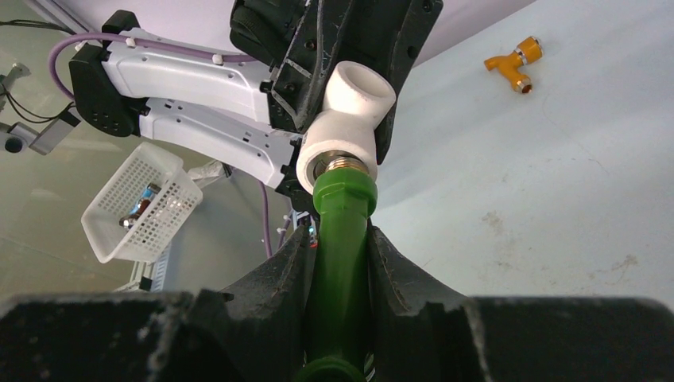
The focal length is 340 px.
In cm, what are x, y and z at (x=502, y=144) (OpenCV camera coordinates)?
(24.5, -7.1, 51.2)

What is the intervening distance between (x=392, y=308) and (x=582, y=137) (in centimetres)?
51.3

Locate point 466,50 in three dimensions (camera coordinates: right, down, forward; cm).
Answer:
(24.7, -27.5, 66.4)

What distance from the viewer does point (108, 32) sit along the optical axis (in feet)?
1.209

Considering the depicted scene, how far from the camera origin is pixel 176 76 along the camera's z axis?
13.92 inches

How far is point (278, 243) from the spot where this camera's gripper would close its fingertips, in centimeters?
47.5

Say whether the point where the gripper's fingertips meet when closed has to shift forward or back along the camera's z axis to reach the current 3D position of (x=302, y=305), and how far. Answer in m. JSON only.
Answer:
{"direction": "back", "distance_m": 0.045}

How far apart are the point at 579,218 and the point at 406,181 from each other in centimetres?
24.2

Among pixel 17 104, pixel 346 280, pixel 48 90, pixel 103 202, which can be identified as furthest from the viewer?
pixel 103 202

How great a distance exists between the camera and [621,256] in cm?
36.6

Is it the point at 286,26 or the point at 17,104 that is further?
the point at 17,104

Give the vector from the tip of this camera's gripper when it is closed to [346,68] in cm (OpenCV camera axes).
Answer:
(0.4, -7.8, 1.9)

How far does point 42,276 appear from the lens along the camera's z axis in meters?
1.413

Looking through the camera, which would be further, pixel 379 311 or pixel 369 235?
pixel 369 235

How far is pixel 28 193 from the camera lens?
3.819ft

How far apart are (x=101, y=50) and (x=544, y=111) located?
1.895 ft

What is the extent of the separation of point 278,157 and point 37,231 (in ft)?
4.361

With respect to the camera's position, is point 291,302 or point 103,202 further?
point 103,202

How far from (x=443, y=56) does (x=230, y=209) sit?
55.2 centimetres

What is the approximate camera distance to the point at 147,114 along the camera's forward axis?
417 millimetres

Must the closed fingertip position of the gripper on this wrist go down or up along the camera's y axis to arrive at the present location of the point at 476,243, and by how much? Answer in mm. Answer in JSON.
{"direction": "down", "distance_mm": 50}

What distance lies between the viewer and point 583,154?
1.457ft

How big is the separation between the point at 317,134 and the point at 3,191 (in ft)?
4.846

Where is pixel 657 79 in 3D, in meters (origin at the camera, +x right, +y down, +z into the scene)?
(0.421, -0.148, 0.449)

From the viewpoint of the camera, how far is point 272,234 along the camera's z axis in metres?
0.650

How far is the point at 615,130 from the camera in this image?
0.441m

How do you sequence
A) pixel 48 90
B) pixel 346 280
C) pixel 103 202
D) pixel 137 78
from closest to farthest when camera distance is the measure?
pixel 346 280, pixel 137 78, pixel 48 90, pixel 103 202
